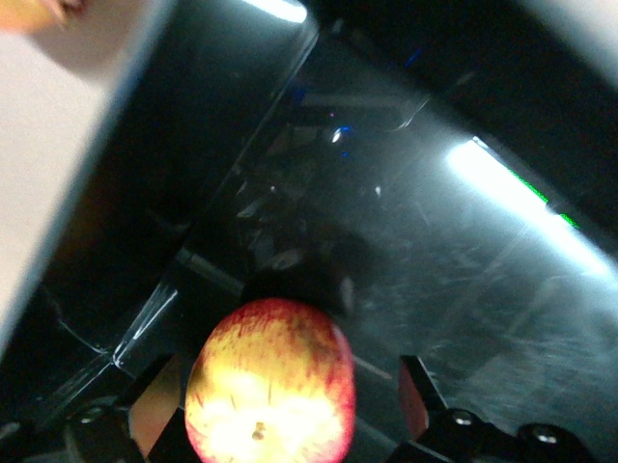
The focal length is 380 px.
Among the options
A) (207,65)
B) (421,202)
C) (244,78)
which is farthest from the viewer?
(421,202)

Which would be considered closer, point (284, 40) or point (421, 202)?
point (284, 40)

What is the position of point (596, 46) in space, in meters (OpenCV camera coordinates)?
(0.109, -0.072, 0.142)

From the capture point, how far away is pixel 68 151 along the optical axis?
0.600 feet

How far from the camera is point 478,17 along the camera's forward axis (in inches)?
3.57

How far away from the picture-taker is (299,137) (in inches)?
6.54

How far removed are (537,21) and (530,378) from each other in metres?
0.18

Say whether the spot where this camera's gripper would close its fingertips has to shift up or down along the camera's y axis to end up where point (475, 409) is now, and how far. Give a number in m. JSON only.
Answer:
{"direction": "down", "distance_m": 0.032}

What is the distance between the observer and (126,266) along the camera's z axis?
0.465 ft

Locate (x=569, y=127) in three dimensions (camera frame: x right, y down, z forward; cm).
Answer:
(7.3, -3.1, 10.5)

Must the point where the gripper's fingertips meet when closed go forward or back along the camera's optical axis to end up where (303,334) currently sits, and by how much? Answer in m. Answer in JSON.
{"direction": "back", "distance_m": 0.019}

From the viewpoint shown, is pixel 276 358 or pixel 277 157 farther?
pixel 277 157

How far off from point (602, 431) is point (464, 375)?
0.08 m

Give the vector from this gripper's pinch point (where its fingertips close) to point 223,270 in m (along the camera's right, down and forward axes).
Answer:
(-0.035, -0.044, 0.027)

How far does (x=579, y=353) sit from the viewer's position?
0.18 metres

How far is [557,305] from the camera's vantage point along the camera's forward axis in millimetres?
177

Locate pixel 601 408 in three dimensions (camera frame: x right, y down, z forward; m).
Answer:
(0.150, 0.090, 0.193)

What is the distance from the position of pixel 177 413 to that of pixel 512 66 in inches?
9.36

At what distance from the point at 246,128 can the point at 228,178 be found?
0.090ft

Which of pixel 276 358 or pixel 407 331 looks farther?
pixel 407 331

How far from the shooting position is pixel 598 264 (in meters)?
0.17

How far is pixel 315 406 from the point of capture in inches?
5.24

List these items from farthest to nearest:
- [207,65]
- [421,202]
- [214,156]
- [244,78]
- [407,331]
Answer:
[407,331] → [421,202] → [214,156] → [244,78] → [207,65]

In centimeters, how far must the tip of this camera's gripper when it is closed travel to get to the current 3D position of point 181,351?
7.8

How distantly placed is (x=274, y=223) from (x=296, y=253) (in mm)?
18

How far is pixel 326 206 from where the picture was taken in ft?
0.57

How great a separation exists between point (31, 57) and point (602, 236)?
0.27m
